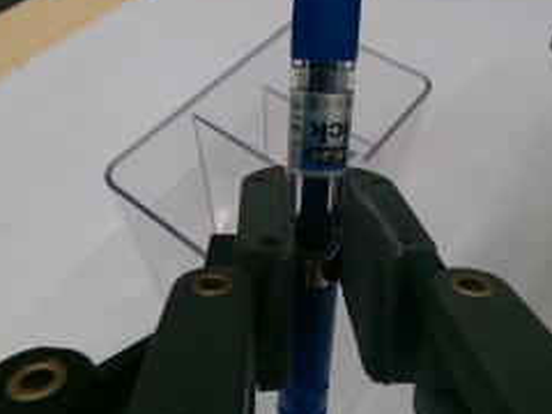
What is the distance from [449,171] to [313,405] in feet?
0.73

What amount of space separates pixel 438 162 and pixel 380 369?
0.24 m

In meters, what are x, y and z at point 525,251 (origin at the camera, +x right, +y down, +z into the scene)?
(0.132, 0.024, 0.262)

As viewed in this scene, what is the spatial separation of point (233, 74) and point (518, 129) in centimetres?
20.6

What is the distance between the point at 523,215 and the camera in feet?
0.90

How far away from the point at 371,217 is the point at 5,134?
296 mm

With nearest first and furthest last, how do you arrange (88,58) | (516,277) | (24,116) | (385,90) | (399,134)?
(399,134) → (385,90) → (516,277) → (24,116) → (88,58)

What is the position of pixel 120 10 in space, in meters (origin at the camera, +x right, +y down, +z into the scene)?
(-0.118, -0.150, 0.379)

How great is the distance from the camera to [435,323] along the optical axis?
68 mm

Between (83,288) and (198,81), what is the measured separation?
158 mm

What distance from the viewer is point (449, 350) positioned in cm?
6.4

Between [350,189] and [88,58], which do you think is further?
[88,58]

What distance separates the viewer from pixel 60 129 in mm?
312

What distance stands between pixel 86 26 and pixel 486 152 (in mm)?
294

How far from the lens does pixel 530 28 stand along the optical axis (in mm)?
369

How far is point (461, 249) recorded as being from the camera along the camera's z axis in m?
0.26

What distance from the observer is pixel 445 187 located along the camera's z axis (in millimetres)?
286

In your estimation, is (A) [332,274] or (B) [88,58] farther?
(B) [88,58]

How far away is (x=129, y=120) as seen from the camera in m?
0.32

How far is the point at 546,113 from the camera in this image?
0.32 metres

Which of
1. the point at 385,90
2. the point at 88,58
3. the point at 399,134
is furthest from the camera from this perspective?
the point at 88,58

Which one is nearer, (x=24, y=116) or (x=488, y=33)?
(x=24, y=116)

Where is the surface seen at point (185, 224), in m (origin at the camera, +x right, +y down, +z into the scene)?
(-0.047, 0.009, 0.258)
